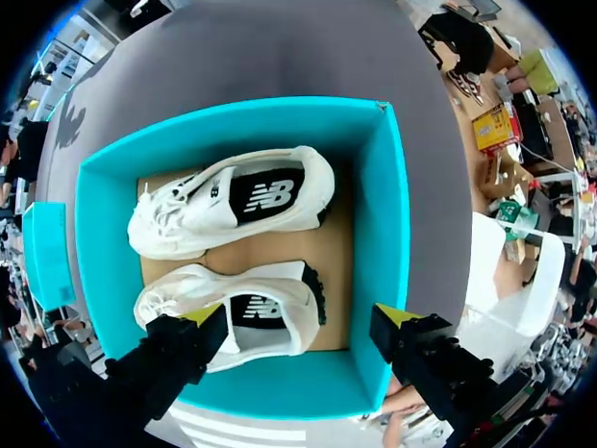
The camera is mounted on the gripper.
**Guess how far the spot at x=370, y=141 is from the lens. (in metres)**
Around 0.180 metres.

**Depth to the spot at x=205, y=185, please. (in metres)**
It's roughly 0.179 metres from the lens.

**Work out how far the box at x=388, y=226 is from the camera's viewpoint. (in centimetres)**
It's roughly 15.6 centimetres from the lens.

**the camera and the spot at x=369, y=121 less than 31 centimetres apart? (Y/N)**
Y

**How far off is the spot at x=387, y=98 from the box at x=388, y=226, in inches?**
Just about 9.9 inches.

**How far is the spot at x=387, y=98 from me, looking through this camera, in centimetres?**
It's about 26.9 centimetres away.

